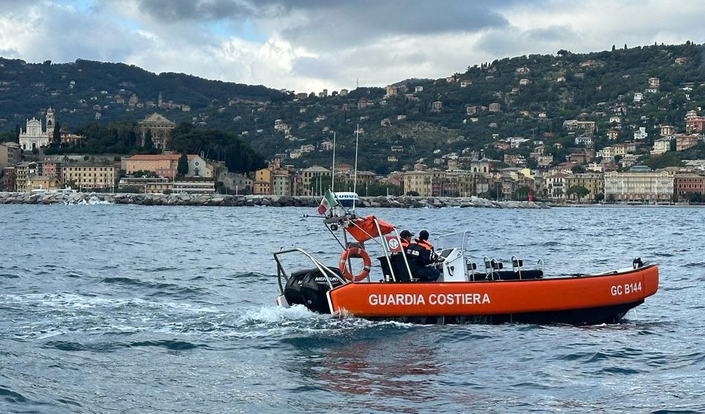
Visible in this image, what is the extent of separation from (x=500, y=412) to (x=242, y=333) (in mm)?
5211

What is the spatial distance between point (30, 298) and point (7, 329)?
3404 millimetres

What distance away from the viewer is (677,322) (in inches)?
662

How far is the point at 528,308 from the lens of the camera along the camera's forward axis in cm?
1531

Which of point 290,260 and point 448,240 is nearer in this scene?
point 448,240

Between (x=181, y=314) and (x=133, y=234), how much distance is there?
26252 mm

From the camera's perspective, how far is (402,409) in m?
11.1

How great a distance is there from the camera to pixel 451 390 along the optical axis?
470 inches

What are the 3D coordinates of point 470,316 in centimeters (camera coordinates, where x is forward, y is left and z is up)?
(1529, -168, -155)

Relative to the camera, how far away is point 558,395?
11766mm

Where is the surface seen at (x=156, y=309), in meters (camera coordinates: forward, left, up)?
(17.66, 3.21, -1.69)

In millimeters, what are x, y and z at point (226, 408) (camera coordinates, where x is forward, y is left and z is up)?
(11094, 1295, -2075)

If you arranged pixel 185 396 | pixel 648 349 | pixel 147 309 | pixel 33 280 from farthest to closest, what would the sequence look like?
1. pixel 33 280
2. pixel 147 309
3. pixel 648 349
4. pixel 185 396

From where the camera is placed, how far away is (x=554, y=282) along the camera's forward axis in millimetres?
15336

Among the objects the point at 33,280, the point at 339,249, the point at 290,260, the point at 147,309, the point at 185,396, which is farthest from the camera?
the point at 339,249

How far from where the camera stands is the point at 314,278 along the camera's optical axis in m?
16.0

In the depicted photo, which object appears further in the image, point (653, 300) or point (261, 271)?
point (261, 271)

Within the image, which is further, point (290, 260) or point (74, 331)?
point (290, 260)

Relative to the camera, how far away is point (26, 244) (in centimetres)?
3462

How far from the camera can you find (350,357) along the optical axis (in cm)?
1359

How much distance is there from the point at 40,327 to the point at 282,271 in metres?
3.61

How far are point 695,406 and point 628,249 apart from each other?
79.7 feet

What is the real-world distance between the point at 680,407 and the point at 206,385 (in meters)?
5.13
